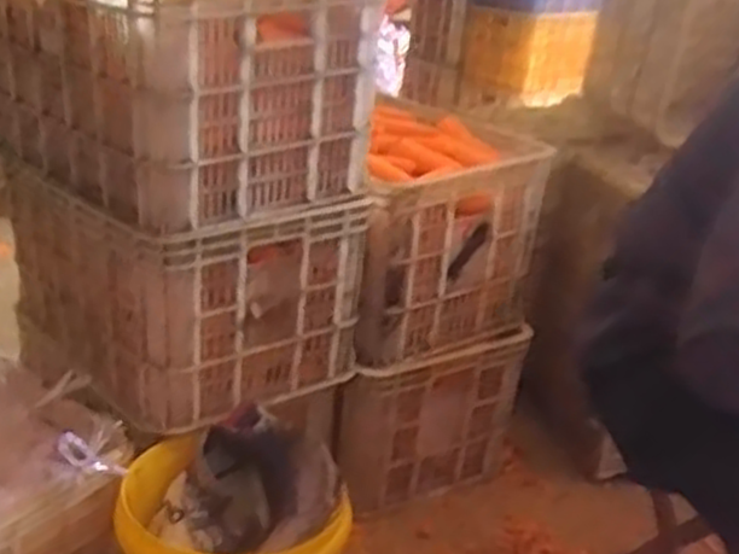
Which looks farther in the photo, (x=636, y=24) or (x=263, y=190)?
(x=636, y=24)

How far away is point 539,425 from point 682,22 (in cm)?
66.4

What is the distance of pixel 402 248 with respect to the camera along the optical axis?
4.105 feet

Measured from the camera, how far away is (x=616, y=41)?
5.505 feet

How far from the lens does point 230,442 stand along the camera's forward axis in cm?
107.5

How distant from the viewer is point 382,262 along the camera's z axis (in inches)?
48.95

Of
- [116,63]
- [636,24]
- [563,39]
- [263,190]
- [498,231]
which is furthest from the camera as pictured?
[563,39]

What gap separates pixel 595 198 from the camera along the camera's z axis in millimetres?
1520

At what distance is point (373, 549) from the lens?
135.9cm

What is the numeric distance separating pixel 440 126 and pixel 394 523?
597mm

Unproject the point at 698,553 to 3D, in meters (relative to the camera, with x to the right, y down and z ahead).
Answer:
(0.409, 0.349, 1.198)

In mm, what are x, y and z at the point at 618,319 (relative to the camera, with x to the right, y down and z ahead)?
(268, 50, 1064)

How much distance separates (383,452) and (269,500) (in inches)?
13.96

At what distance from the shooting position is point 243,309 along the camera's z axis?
3.670 feet

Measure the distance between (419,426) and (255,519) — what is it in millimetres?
396

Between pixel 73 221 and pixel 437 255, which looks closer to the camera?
pixel 73 221

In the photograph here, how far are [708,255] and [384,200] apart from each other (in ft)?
1.390

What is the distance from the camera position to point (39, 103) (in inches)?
45.06

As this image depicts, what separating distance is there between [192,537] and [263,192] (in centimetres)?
41.4

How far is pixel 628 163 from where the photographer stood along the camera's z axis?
1533mm

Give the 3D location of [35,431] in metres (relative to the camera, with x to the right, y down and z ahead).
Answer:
(-0.428, 0.196, 1.133)

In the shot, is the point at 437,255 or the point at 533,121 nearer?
the point at 437,255

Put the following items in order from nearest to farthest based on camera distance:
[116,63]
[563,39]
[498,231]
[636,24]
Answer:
[116,63] → [498,231] → [636,24] → [563,39]
